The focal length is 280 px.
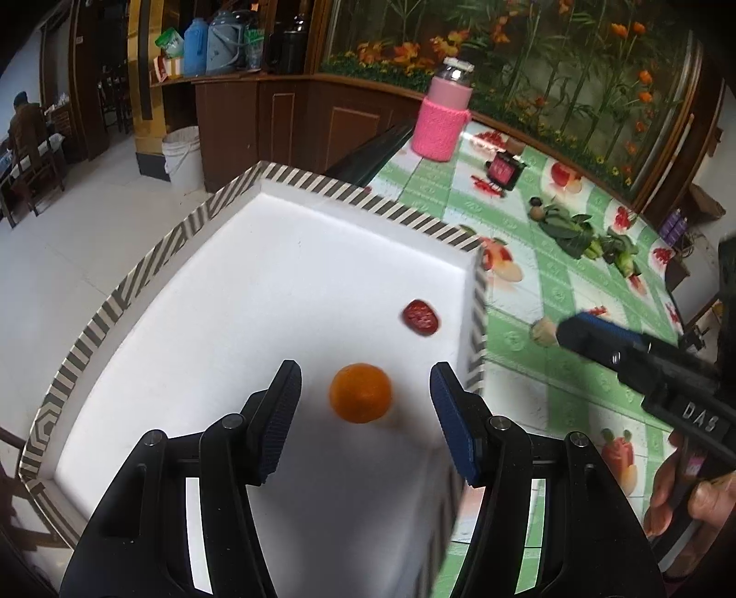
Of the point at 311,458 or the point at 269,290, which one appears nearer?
the point at 311,458

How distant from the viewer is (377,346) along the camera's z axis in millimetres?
190

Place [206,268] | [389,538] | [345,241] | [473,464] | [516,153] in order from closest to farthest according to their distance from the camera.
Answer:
1. [473,464]
2. [389,538]
3. [206,268]
4. [345,241]
5. [516,153]

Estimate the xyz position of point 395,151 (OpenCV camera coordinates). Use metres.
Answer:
(0.051, -0.249, 0.424)

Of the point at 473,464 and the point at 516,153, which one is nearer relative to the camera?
the point at 473,464

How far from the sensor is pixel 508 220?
36.2 centimetres

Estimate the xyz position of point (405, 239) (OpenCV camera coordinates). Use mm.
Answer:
(37, -56, 253)

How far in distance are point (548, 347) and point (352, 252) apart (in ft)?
0.681

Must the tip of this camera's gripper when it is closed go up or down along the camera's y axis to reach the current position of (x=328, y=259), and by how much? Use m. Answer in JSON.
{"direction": "up", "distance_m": 0.068}

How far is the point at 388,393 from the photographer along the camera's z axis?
0.467 ft

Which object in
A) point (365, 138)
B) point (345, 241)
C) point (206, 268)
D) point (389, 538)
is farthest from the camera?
point (365, 138)

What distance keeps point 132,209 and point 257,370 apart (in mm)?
1906

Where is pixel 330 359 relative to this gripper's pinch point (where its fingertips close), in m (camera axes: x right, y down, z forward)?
(-0.021, 0.002, 0.046)

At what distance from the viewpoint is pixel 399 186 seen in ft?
1.150

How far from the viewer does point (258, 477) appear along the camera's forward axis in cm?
6.3

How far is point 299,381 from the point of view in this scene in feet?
0.385

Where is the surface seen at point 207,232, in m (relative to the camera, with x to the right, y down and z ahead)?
(-0.129, -0.056, 0.202)

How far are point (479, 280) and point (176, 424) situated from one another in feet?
0.776

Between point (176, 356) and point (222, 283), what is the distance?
0.065m

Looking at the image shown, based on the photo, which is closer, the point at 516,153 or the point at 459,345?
the point at 459,345

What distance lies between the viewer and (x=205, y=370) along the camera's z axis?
0.494 feet

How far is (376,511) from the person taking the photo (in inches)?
4.91

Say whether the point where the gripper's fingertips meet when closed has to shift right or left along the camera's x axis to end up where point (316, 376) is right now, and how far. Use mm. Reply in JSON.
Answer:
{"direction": "left", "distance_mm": 29}

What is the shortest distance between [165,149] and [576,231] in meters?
1.944

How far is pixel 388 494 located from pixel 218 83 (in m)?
1.570

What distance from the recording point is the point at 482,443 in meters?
0.069

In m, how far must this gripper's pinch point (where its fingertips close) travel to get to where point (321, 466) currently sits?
0.061
